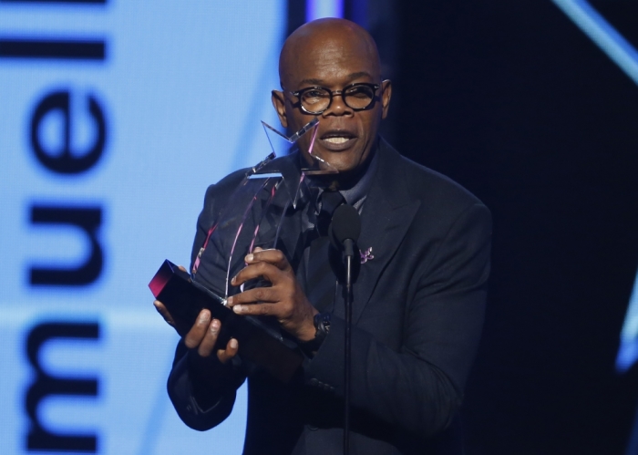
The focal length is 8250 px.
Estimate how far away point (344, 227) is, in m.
10.912
